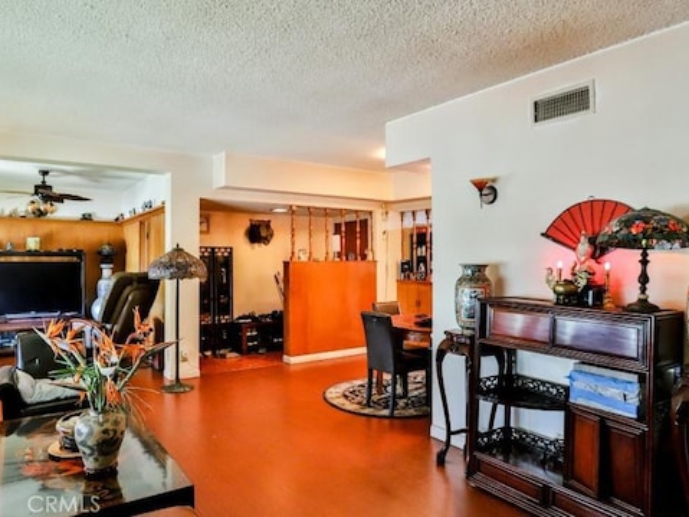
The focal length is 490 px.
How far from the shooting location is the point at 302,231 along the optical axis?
28.7 feet

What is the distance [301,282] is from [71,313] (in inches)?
158

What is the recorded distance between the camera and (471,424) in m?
3.21

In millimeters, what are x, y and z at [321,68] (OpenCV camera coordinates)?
(-156, -1239, 3178)

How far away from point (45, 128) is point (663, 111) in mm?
4870

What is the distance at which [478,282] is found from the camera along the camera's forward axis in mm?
3393

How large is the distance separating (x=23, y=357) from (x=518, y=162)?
4.02 metres

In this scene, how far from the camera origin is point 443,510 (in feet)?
9.16

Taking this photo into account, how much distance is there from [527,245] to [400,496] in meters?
1.80

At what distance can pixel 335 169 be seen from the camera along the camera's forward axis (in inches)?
262

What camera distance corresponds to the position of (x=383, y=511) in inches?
108

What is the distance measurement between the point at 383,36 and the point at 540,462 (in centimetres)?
266

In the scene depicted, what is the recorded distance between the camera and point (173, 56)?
2905 millimetres

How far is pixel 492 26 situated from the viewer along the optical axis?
2672 millimetres

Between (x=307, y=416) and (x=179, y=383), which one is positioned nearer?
(x=307, y=416)

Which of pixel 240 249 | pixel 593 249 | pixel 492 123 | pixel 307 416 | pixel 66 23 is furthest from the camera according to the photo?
pixel 240 249

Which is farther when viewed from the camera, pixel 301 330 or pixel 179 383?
pixel 301 330

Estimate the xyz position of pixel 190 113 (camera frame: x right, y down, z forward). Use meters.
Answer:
(-1.32, -1.24, 4.06)

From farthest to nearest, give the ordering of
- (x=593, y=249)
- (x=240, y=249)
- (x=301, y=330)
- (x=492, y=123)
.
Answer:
1. (x=240, y=249)
2. (x=301, y=330)
3. (x=492, y=123)
4. (x=593, y=249)

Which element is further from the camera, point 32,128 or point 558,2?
point 32,128

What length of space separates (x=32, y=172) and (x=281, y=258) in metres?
4.03

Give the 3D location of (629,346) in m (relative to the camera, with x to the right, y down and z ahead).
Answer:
(1.36, 0.42, 2.46)

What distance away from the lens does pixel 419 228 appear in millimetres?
7505
